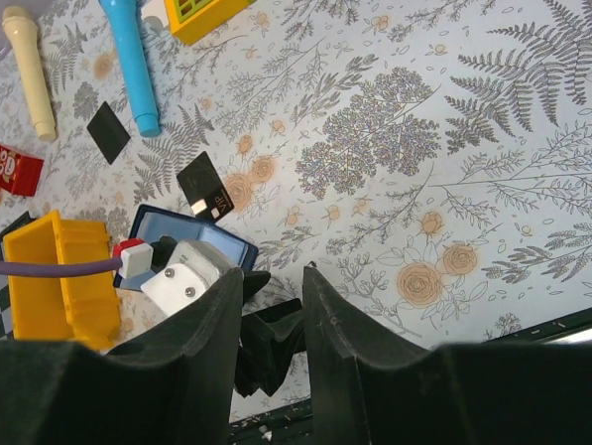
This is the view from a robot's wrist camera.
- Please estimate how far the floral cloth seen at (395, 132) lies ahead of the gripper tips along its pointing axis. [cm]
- 22.7 cm along the approach axis.
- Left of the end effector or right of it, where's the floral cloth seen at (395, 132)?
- Going by the photo, right.
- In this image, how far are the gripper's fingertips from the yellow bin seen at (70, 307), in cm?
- The gap is 39.5 cm.
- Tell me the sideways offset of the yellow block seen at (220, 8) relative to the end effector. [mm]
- 63 mm to the left or so.
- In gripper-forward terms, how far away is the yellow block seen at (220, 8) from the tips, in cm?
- 40.2 cm along the approach axis.
